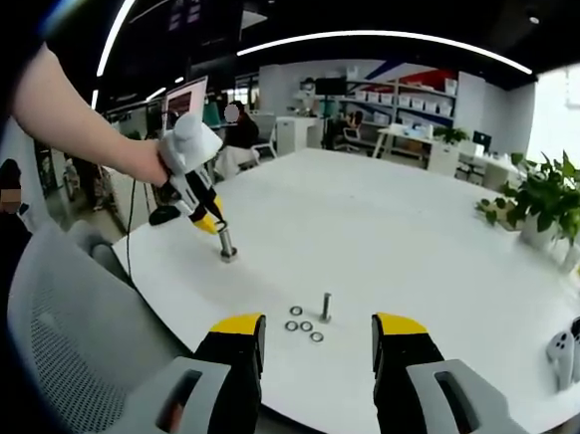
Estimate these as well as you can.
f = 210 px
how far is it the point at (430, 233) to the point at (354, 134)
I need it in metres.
4.31 m
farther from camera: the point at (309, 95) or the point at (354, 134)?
the point at (309, 95)
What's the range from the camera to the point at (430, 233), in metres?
0.46 m
